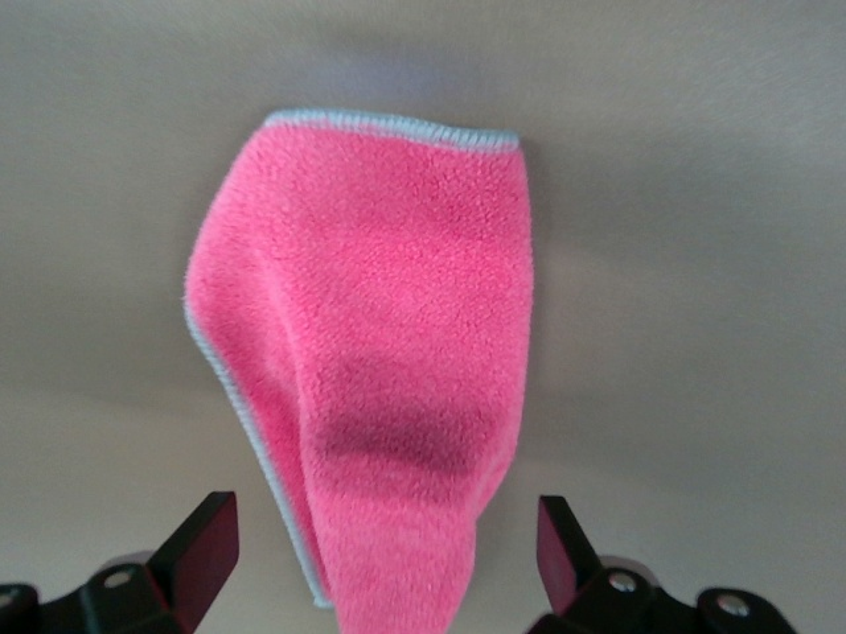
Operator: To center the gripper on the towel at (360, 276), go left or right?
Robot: Left
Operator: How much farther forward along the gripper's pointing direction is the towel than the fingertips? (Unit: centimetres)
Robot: About 1.2 cm
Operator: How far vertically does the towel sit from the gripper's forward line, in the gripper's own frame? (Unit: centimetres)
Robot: 7.3 cm up
